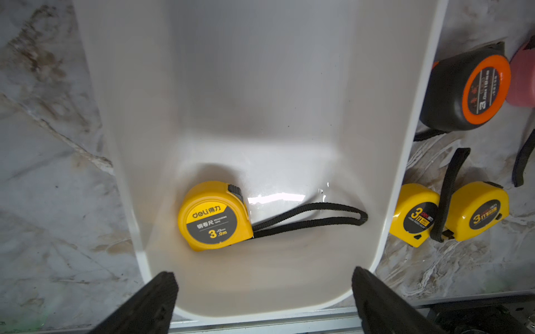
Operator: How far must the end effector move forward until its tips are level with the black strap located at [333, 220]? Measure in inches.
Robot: 2.6 inches
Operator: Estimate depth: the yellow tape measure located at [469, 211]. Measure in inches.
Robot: 7.5 inches
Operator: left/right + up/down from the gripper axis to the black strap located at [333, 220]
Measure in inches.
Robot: 2.4 inches right and 0.8 inches down
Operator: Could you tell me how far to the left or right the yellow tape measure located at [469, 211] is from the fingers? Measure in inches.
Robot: 8.2 inches right
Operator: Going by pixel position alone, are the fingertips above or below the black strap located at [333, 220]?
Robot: below
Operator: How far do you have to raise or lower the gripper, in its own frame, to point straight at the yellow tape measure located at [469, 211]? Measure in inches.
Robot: 1.2 inches down
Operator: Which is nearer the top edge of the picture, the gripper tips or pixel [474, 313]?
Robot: the gripper tips
